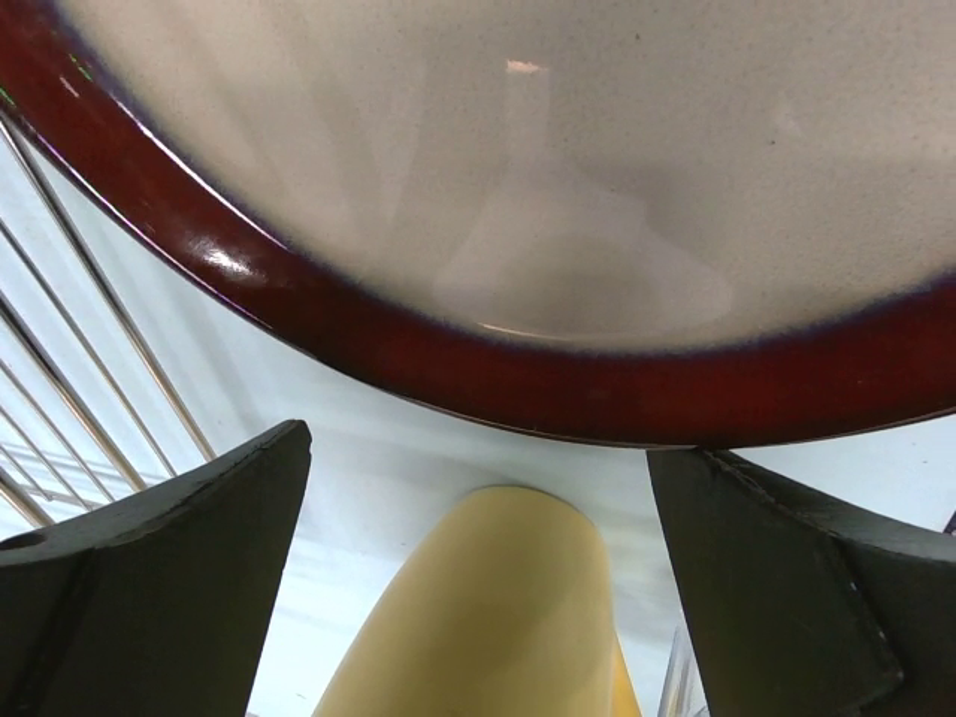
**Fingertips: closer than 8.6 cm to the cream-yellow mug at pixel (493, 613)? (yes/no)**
Yes.

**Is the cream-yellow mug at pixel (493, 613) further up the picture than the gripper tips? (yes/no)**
No.

